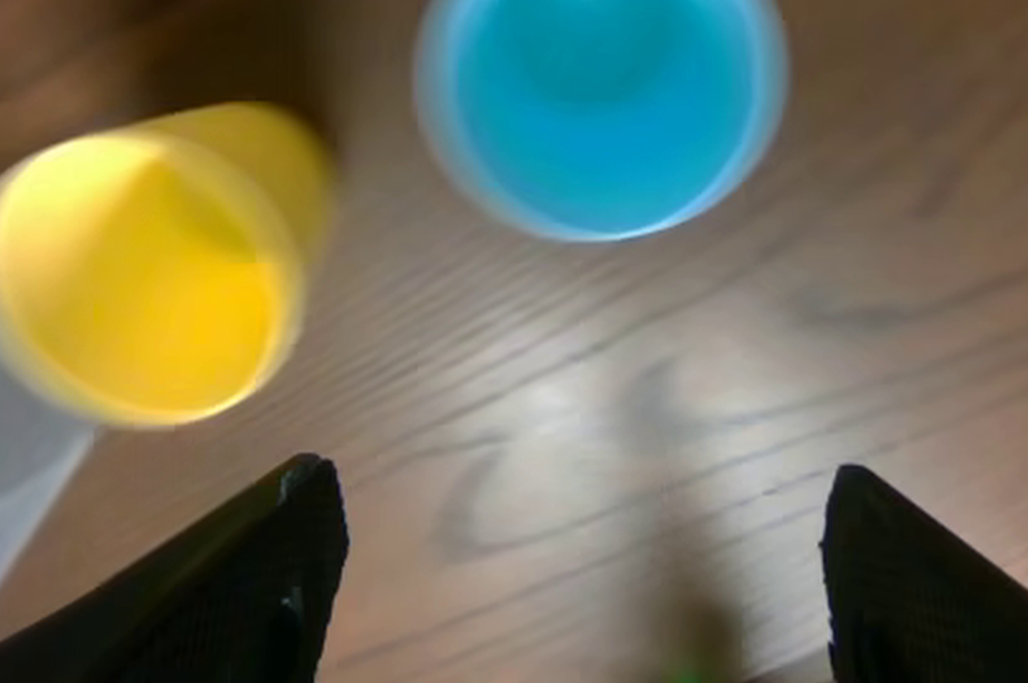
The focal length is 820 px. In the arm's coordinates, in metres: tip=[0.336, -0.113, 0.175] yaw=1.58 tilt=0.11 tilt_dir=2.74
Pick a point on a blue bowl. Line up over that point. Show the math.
Blue bowl: at (598, 51)
Going straight down, the gripper lands at: (554, 245)
Offset right in the image: about 0.015 m
Offset up in the image: about 0.035 m
Image right, in the arm's axes = (cos(yaw), sin(yaw)) = (cos(1.58), sin(1.58)) = (-0.009, 1.000)
Image up, in the arm's axes = (-sin(yaw), cos(yaw)) = (-1.000, -0.009)
Move = offset right * image right + offset up * image up = 0.015 * (-0.009, 1.000) + 0.035 * (-1.000, -0.009) = (-0.035, 0.015) m
Goal = tip + move = (0.336, -0.113) + (-0.035, 0.015) = (0.301, -0.098) m
Distance to move = sqrt((-0.035)^2 + 0.015^2) = 0.038 m
Lined up already (within 0.02 m)? 0.038 >= 0.02, so no
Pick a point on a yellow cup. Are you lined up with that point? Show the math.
Yellow cup: at (143, 244)
Going straight down, the gripper lands at: (554, 245)
Offset right in the image: about -0.124 m
Offset up in the image: about -0.021 m
Image right, in the arm's axes = (cos(yaw), sin(yaw)) = (cos(1.58), sin(1.58)) = (-0.009, 1.000)
Image up, in the arm's axes = (-sin(yaw), cos(yaw)) = (-1.000, -0.009)
Move = offset right * image right + offset up * image up = -0.124 * (-0.009, 1.000) + (-0.021) * (-1.000, -0.009) = (0.022, -0.124) m
Goal = tip + move = (0.336, -0.113) + (0.022, -0.124) = (0.358, -0.237) m
Distance to move = sqrt(0.022^2 + (-0.124)^2) = 0.126 m
Lined up (within 0.02 m)? 0.126 >= 0.02, so no
